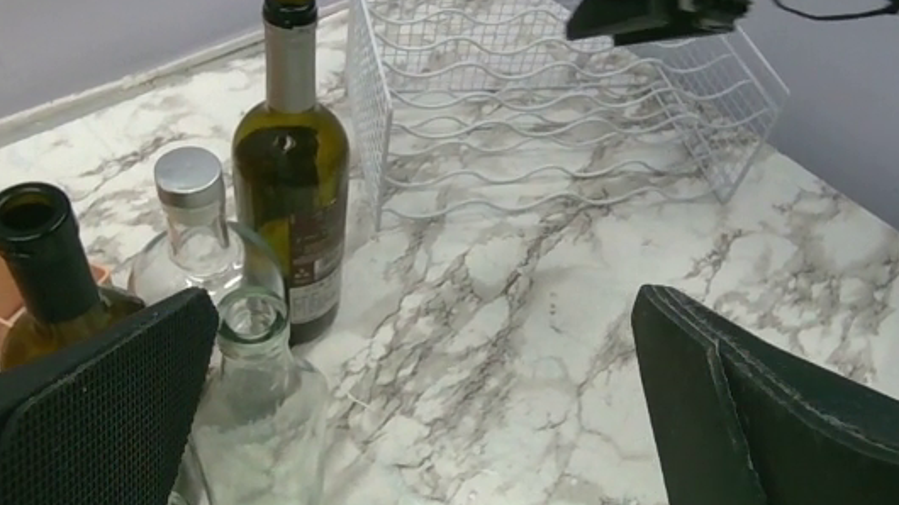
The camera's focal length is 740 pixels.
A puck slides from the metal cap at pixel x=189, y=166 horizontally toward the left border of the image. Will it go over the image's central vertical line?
No

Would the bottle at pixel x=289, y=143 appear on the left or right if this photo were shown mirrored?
Right

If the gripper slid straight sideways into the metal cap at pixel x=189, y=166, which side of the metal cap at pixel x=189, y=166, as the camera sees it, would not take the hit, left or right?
Left

